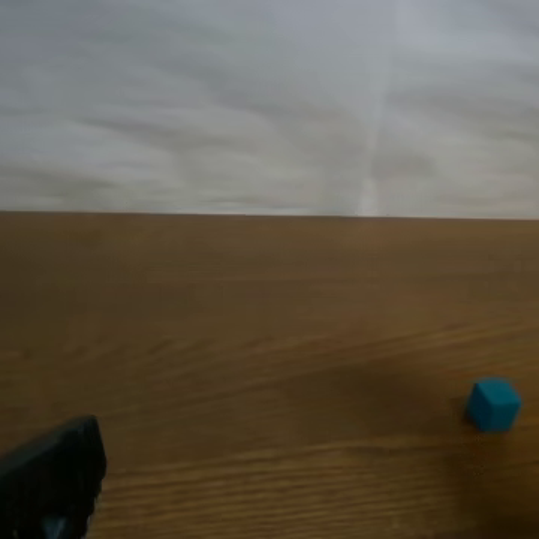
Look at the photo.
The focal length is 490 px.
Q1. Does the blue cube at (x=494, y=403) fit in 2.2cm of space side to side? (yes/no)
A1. No.

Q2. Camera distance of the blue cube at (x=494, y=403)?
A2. 350mm.

